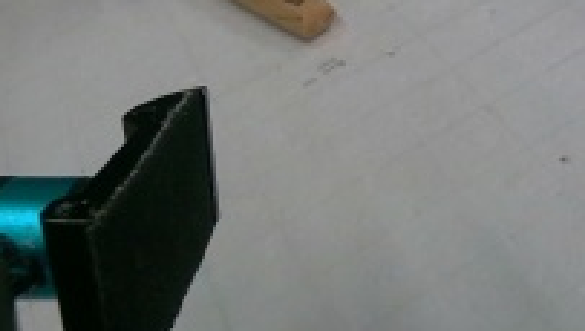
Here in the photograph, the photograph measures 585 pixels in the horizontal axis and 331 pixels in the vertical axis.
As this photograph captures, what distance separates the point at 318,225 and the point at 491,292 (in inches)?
1.98

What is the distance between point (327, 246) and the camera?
0.17 m

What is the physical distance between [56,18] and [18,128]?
61 millimetres

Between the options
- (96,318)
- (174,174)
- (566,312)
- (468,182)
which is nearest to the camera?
(96,318)

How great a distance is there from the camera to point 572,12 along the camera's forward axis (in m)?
0.20

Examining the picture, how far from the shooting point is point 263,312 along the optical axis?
167mm

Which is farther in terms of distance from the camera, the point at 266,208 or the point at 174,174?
the point at 266,208

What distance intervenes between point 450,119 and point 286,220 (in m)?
0.06

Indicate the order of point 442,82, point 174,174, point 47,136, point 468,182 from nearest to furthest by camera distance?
point 174,174 → point 468,182 → point 442,82 → point 47,136

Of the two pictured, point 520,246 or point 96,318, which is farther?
point 520,246

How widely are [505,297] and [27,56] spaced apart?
0.21m

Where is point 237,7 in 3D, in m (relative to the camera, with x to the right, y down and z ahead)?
(-0.021, -0.062, 0.245)

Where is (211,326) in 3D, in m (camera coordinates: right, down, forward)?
(-0.020, 0.041, 0.169)

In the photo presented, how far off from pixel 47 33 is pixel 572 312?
0.746ft

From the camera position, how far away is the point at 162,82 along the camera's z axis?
231 mm

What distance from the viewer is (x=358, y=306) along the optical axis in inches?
6.30

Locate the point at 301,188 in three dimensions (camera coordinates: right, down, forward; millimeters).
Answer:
(3, 6, 186)

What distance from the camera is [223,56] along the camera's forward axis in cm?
23.1

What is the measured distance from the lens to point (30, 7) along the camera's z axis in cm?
28.6

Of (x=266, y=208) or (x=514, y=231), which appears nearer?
(x=514, y=231)

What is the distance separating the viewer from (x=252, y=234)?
18.2 centimetres

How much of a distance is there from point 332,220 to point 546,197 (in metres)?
0.06

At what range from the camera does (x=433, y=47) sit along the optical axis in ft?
0.67
